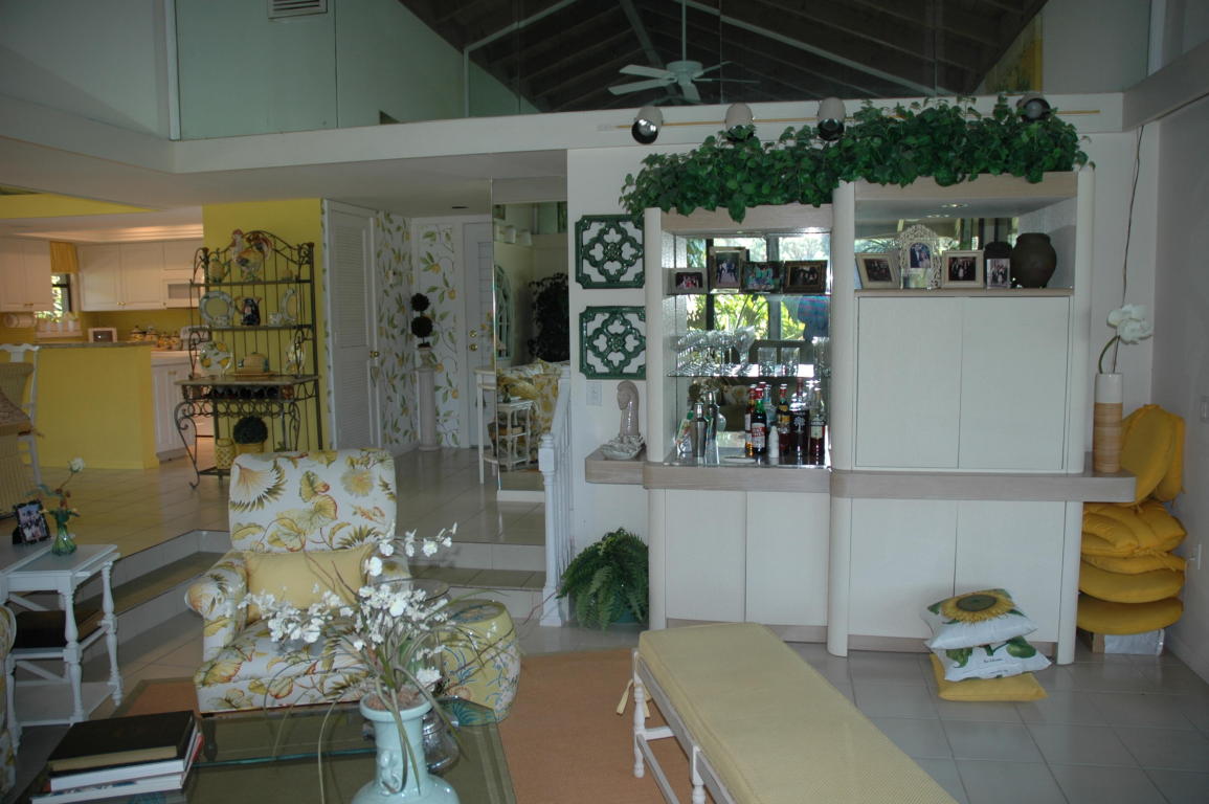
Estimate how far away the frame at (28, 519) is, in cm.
367.7
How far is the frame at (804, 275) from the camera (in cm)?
442.8
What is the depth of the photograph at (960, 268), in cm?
395.8
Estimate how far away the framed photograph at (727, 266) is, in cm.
433.5
